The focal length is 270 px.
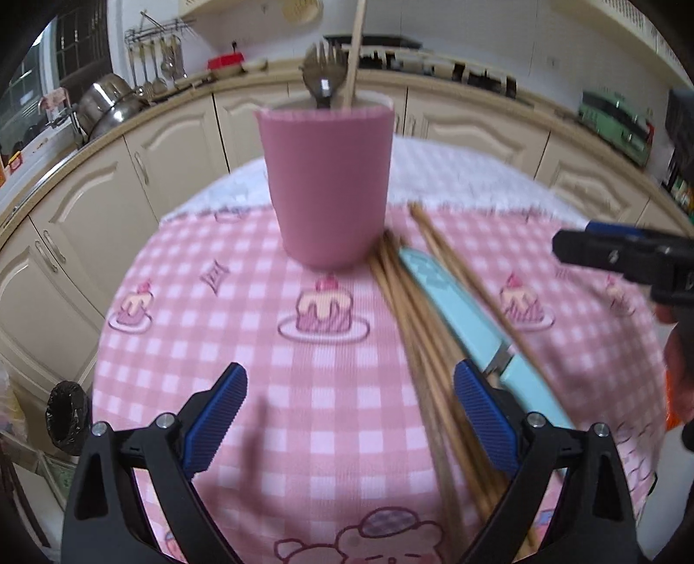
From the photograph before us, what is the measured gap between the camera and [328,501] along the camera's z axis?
0.098 m

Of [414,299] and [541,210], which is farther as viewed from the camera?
[541,210]

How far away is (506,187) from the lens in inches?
11.07

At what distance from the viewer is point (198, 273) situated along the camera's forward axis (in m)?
0.188

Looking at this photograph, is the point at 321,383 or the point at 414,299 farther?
the point at 414,299

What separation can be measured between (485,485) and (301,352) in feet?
0.421

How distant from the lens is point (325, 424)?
124mm

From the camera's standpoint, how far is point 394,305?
0.555ft

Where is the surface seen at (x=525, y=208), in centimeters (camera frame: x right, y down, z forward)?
(20.0, -9.3, 24.6)

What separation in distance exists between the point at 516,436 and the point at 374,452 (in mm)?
75

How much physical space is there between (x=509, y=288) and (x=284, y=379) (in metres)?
0.172

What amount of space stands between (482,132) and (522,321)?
64.6cm

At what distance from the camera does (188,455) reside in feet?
0.189

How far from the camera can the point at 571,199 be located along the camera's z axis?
21.50 inches

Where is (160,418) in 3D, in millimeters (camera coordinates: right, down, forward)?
(-62, 42, 63)

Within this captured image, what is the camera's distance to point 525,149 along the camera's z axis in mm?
530

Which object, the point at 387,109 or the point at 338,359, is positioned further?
the point at 338,359

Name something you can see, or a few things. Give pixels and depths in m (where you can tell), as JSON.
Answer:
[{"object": "black bin bag", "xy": [65, 416]}, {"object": "light blue knife", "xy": [468, 321], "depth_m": 0.148}, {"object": "metal fork", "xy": [323, 76], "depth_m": 0.143}, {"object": "pink checked tablecloth", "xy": [242, 329], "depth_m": 0.159}, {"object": "pink cup", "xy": [329, 181], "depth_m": 0.137}]
